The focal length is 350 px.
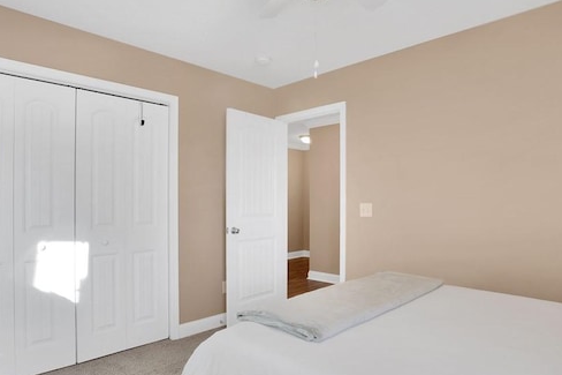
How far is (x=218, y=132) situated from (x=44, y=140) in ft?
4.91

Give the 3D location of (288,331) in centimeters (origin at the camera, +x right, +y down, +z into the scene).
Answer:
(3, 60, 143)

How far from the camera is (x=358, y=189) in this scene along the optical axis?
3304mm

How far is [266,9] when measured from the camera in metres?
2.08

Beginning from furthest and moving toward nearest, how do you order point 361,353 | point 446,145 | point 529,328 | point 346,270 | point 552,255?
point 346,270
point 446,145
point 552,255
point 529,328
point 361,353

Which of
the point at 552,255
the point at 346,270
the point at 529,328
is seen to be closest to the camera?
the point at 529,328

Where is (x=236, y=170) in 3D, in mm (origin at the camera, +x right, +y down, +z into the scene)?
(-443, -166, 3502)

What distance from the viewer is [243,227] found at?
352cm

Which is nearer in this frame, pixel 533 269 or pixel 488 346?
pixel 488 346

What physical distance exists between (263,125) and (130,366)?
8.30 feet

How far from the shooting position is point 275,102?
13.5 ft

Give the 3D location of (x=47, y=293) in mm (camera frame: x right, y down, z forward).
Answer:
(-1678, 764, 2455)

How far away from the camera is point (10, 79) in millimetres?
2381

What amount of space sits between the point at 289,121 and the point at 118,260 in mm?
2294

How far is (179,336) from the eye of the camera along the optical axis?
309cm

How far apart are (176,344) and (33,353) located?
1036 mm

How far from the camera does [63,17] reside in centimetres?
250

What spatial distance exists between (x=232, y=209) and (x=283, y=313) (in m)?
1.96

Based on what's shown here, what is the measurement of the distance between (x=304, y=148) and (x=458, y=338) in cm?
631

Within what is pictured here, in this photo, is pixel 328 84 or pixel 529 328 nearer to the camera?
pixel 529 328

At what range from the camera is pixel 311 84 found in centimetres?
375

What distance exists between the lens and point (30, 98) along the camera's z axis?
2.45m
